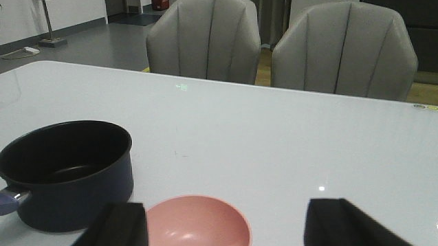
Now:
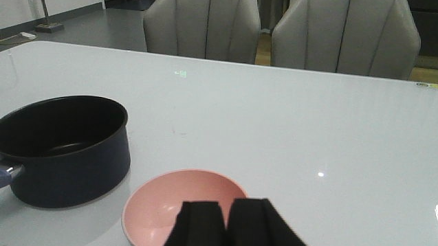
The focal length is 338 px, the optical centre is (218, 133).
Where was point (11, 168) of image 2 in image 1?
[18, 195]
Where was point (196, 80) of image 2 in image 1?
[198, 101]
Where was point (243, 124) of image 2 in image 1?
[244, 147]
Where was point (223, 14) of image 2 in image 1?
[224, 34]
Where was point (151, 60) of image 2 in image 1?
[154, 81]
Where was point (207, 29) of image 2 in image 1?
[208, 48]
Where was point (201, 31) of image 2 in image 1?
[202, 50]
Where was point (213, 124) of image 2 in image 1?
[214, 146]
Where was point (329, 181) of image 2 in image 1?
hidden
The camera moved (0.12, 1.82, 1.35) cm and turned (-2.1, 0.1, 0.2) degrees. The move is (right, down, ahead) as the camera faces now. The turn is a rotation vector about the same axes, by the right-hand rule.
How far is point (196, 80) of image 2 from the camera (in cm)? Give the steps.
Same point in image 1: (198, 101)
Lens distortion: small
Corrected for the turn = (198, 101) rotated by (2.1, -0.1, -0.2) degrees = (197, 89)
Parallax in y = 89 - 80 = 9 px, too small to triangulate
Estimated depth: about 80.9 cm
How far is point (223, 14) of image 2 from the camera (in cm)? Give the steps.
Same point in image 1: (224, 34)
Lens distortion: small
Corrected for the turn = (224, 34) rotated by (2.1, -0.1, -0.2) degrees = (223, 20)
Parallax in y = 20 - 14 = 6 px, too small to triangulate
Estimated depth: about 134.6 cm
